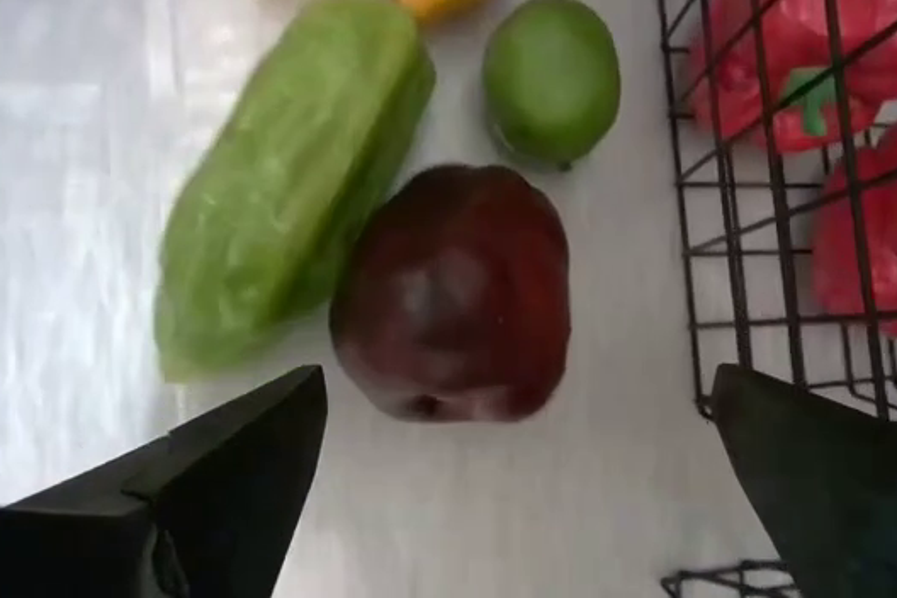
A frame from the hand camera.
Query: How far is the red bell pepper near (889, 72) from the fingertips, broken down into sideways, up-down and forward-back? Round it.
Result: You'd move 12 cm right, 6 cm up and 9 cm forward.
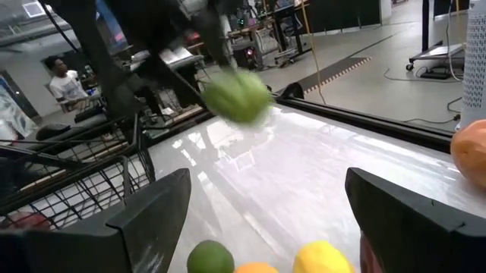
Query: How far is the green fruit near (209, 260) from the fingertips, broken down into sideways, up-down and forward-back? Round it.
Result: You'd move 5 cm left, 14 cm down and 8 cm forward.
